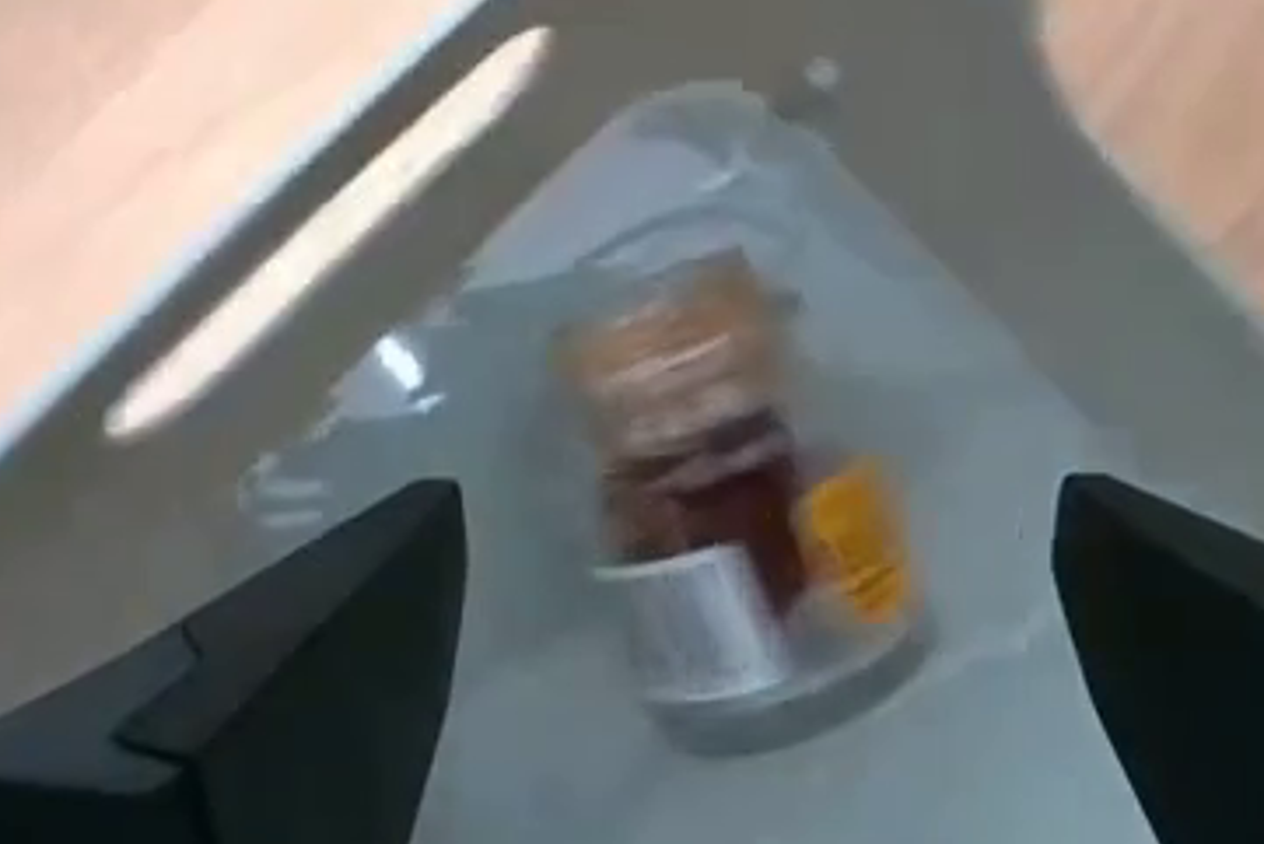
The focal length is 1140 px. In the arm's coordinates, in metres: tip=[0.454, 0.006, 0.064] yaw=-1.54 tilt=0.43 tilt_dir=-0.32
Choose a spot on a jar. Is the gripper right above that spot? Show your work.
Jar: pixel (702, 523)
Spot straight below the gripper: (670, 500)
Offset right in the picture ≈ 0.004 m
Offset up in the picture ≈ -0.003 m
Picture right, in the arm's axes = (cos(yaw), sin(yaw)) = (cos(-1.54), sin(-1.54)) = (0.031, -1.000)
Picture up, in the arm's axes = (-sin(yaw), cos(yaw)) = (1.000, 0.031)
Move = offset right · picture right + offset up · picture up = 0.004 · (0.031, -1.000) + (-0.003) · (1.000, 0.031) = (-0.003, -0.004) m
Goal = tip + move = (0.454, 0.006) + (-0.003, -0.004) = (0.451, 0.002) m
Distance to move = √((-0.003)² + (-0.004)²) = 0.005 m
Lined up (within 0.02 m)? 0.005 < 0.02, so yes
